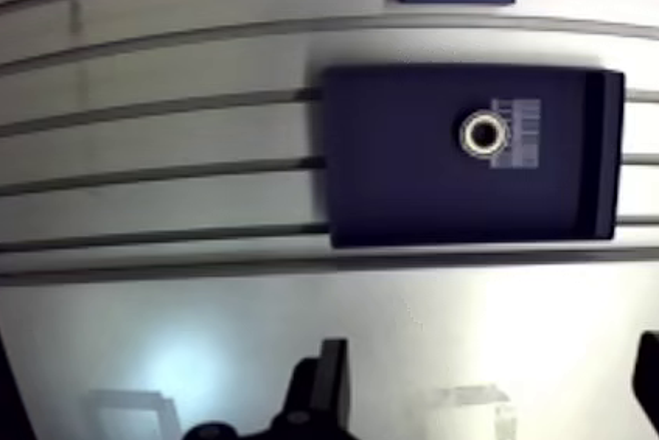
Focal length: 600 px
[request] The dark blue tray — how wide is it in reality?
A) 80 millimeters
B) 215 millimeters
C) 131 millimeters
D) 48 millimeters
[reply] C) 131 millimeters
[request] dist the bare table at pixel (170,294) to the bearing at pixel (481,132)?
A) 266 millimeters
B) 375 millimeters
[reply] A) 266 millimeters
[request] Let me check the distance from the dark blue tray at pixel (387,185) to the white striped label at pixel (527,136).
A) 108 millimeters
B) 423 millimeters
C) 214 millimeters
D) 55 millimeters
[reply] A) 108 millimeters
